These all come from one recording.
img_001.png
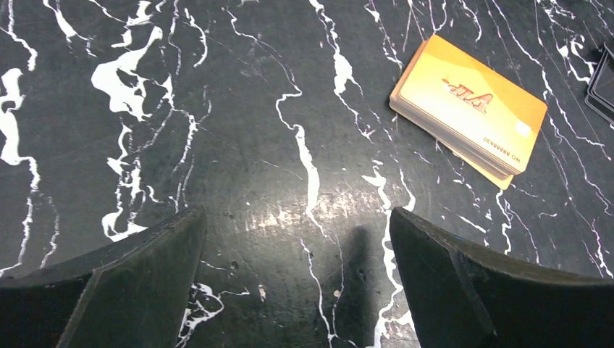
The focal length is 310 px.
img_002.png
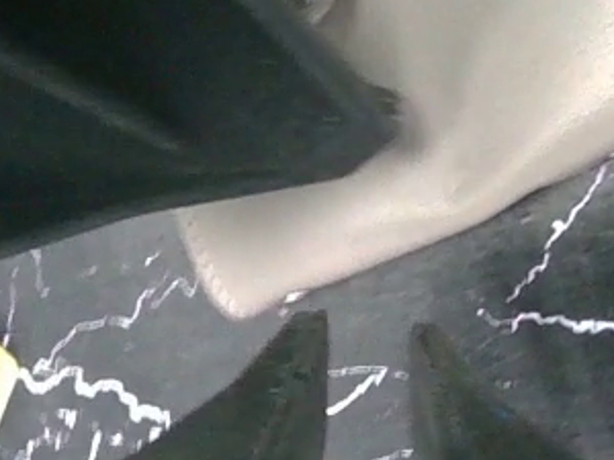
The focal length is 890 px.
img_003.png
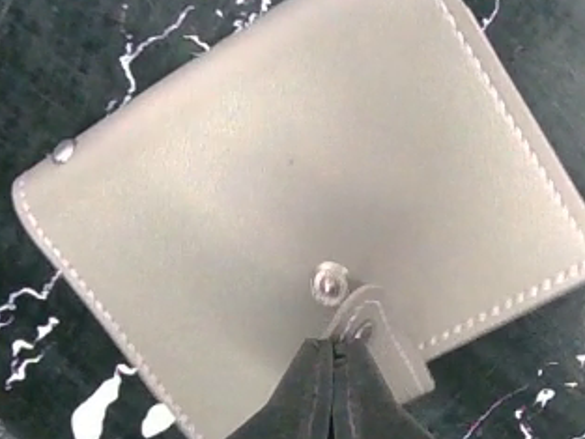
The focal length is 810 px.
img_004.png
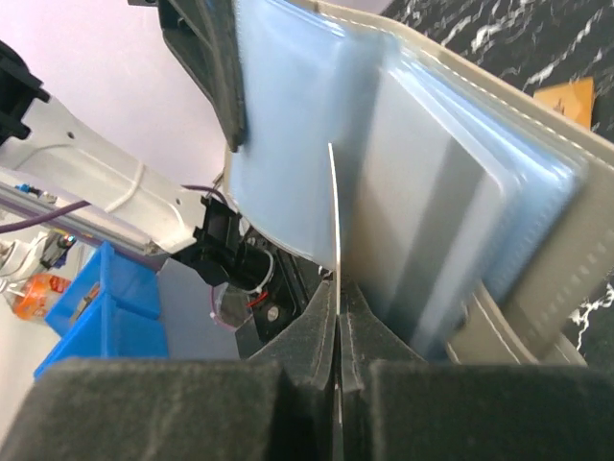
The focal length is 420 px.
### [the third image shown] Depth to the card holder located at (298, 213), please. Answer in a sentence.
The estimated depth of the card holder located at (298, 213) from the camera is 168 millimeters.

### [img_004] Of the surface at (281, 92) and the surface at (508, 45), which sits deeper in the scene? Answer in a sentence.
Depth comparison of the surface at (281, 92) and the surface at (508, 45): the farther is the surface at (508, 45).

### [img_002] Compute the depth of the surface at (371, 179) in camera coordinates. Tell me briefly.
The surface at (371, 179) sits 161 millimeters from the camera.

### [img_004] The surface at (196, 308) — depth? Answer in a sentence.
The z-distance from the camera to the surface at (196, 308) is 704 millimeters.

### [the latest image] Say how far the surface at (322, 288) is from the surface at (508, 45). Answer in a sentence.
The straight-line distance between the surface at (322, 288) and the surface at (508, 45) is 489 millimeters.

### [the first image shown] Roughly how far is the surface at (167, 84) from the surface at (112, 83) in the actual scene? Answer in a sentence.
From the surface at (167, 84) to the surface at (112, 83) it is 28 millimeters.

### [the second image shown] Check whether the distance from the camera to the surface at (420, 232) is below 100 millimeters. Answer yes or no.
no

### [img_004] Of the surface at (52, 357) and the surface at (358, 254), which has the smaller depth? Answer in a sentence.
Measured from the camera, the closer of the surface at (52, 357) and the surface at (358, 254) is the surface at (358, 254).

